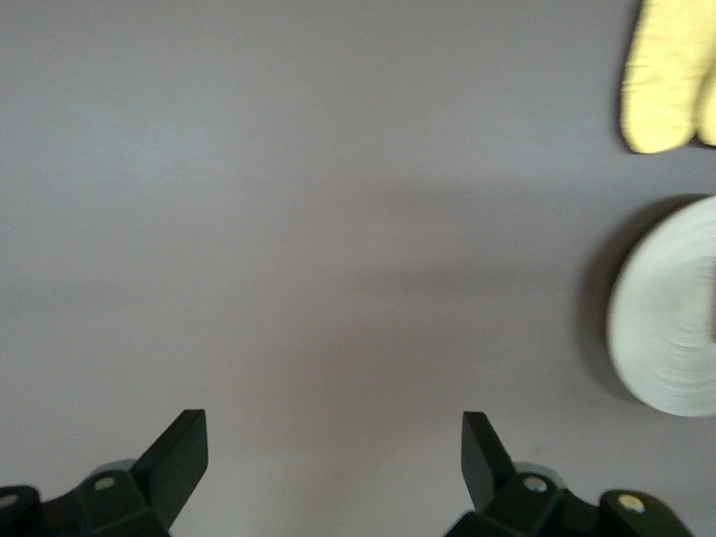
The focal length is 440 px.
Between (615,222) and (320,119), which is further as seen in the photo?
(615,222)

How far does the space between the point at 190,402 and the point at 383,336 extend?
25.5cm

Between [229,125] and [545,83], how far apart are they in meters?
0.367

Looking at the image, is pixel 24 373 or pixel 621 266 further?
pixel 621 266

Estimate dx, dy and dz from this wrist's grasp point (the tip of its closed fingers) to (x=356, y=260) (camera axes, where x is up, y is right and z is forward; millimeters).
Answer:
(78, 4, 360)

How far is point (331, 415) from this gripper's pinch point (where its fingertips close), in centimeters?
42.2

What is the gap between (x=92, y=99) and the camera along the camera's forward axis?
453 millimetres

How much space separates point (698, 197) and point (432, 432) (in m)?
0.469

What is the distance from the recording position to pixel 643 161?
1.779 ft

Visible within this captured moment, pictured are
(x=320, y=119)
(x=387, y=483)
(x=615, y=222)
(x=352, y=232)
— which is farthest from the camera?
(x=387, y=483)

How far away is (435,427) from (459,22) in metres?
0.502

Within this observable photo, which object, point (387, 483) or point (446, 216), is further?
point (387, 483)

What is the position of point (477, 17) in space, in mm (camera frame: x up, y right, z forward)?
(286, 129, 480)

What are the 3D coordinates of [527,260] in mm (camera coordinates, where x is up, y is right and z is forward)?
(17, 212, 552)

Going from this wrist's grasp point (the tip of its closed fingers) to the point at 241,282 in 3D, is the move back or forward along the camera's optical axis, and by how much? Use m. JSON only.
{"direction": "forward", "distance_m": 0.349}

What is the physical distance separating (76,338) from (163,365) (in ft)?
0.337

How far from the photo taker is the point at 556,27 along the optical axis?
0.493 meters

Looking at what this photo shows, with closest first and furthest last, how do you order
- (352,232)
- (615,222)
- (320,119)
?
(320,119), (352,232), (615,222)

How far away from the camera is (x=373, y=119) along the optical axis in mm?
491

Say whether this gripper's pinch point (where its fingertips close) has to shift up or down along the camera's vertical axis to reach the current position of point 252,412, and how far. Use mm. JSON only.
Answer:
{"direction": "down", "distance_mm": 115}

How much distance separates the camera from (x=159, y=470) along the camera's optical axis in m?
0.117

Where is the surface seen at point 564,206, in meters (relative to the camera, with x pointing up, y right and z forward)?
(0.084, 0.255, 0.542)

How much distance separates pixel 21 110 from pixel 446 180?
18.27 inches

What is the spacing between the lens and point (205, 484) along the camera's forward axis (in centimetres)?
56.8

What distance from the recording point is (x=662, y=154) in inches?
21.38

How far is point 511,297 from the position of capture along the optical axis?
0.561 metres

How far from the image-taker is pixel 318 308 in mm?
532
